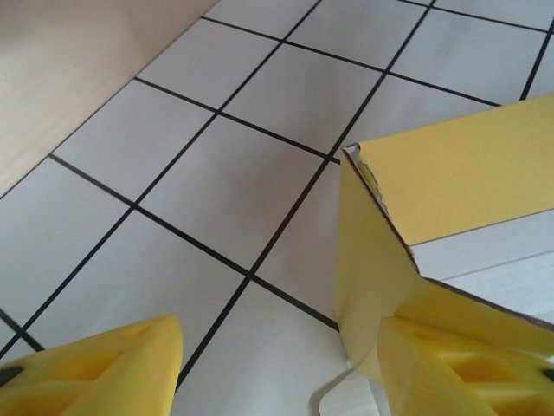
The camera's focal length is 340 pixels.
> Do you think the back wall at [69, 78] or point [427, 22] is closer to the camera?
The back wall at [69, 78] is the nearer one.
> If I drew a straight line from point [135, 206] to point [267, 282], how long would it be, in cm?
roughly 11.1 cm
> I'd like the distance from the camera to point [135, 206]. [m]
Estimated at 0.240 m.
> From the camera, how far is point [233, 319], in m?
The depth is 0.194 m.
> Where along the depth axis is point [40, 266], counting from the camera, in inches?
Roughly 8.8 in.
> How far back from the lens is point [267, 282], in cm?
About 20.3 cm.
